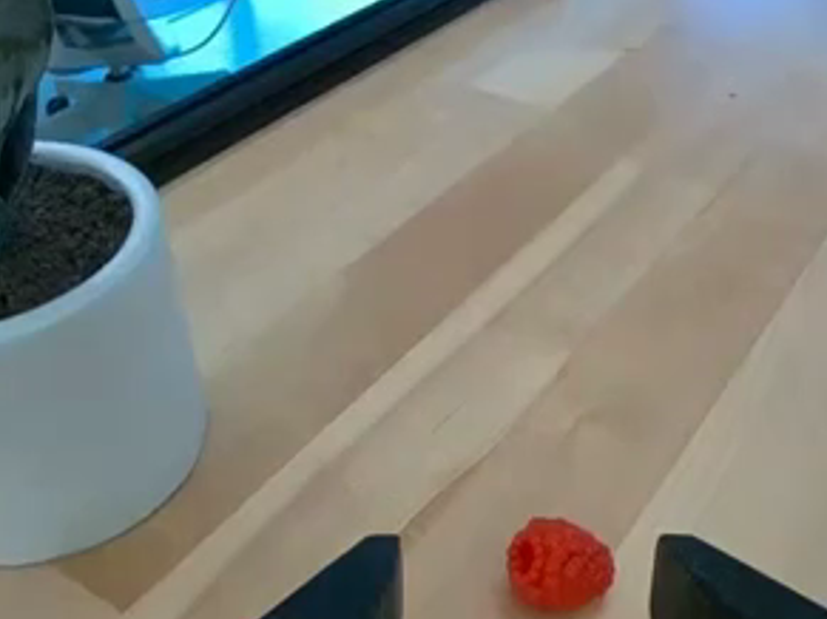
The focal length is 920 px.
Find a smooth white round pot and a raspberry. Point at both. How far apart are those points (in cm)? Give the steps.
Smooth white round pot: at (18, 424), depth ≈ 20.9 cm
Raspberry: at (564, 569), depth ≈ 22.5 cm
Offset in the image plane ≈ 13.1 cm
Depth offset = 22.5 − 20.9 = 1.6 cm
Straight-line distance = √(offset in the image plane² + depth offset²) = √(13.1² + 1.6²) = 13.2 cm
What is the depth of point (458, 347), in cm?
30.4
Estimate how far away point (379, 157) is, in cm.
39.3
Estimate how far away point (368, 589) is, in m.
0.089
